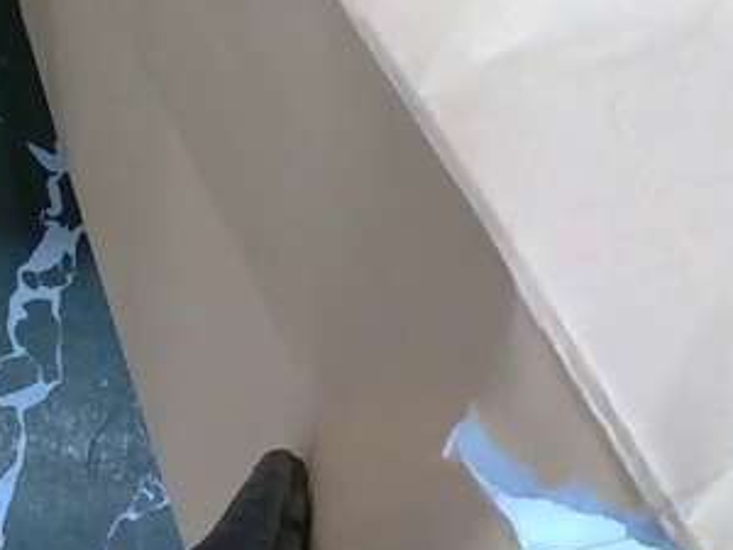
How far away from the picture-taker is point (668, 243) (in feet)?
0.314

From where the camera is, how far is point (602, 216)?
9.6cm

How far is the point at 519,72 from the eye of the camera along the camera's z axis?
0.350 ft

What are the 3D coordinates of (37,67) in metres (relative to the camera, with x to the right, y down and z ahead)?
(-0.091, -0.057, 0.292)

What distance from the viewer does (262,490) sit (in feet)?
0.410

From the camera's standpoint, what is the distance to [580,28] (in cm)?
11.2

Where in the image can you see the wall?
(384, 495)

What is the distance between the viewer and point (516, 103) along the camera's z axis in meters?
0.104

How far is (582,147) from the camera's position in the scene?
102 millimetres

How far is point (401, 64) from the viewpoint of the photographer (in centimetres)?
10.6
